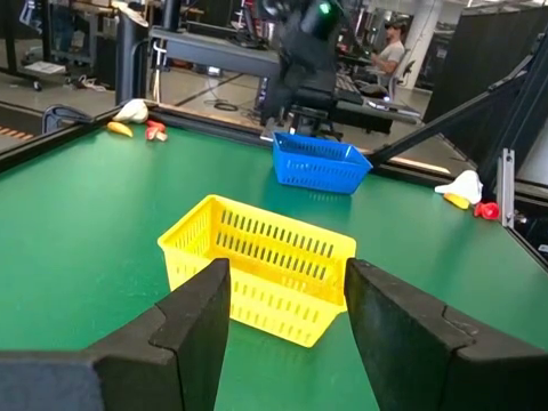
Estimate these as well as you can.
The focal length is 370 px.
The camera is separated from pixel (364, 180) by 72.6 centimeters.
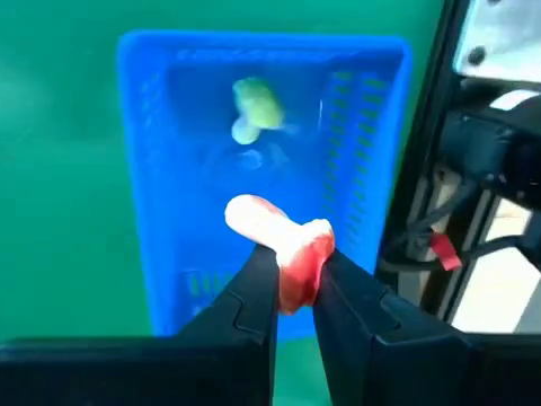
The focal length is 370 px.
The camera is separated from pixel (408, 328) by 6.1 centimeters.
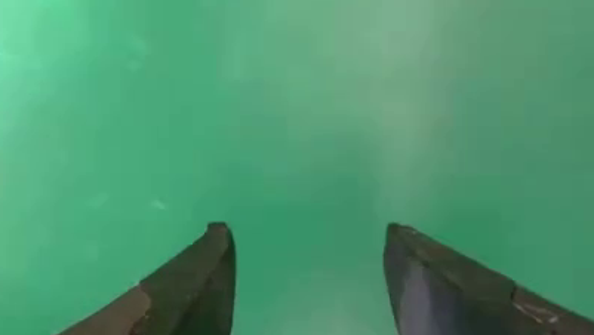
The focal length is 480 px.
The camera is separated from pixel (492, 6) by 17.7 centimeters.
